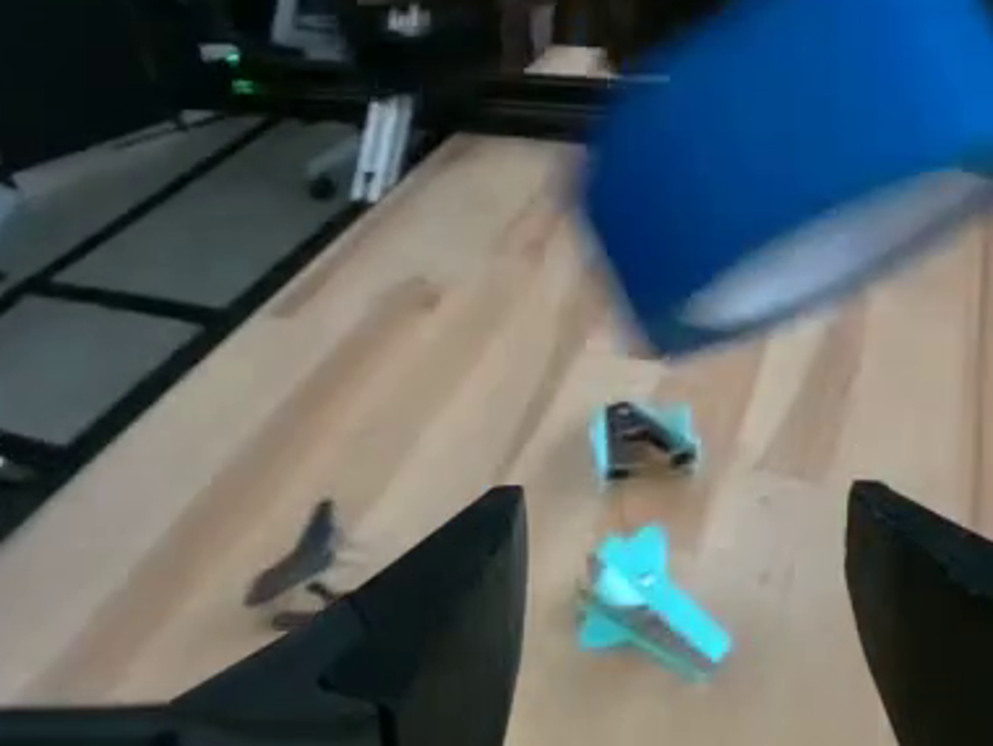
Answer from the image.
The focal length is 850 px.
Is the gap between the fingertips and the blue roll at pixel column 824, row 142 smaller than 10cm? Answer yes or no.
Yes

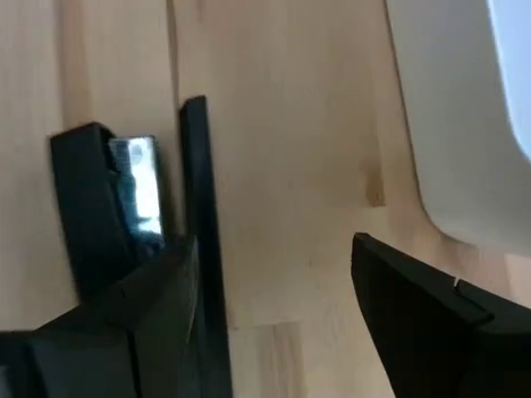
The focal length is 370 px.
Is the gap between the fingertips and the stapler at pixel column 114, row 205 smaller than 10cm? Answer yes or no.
Yes

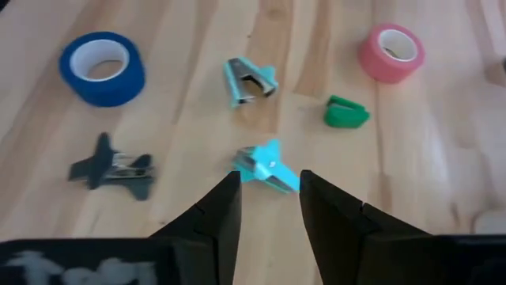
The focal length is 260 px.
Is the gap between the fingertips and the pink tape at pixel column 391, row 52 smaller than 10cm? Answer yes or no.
No

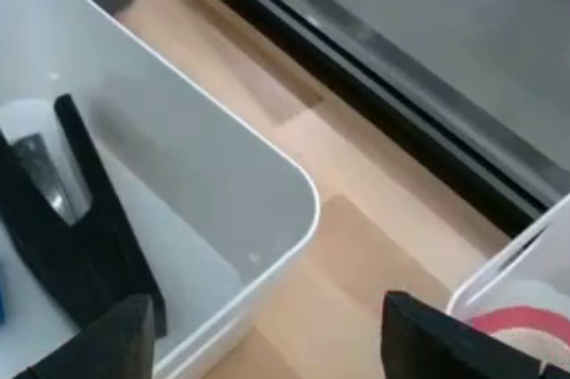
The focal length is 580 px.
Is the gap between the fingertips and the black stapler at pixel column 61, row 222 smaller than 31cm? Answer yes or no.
Yes

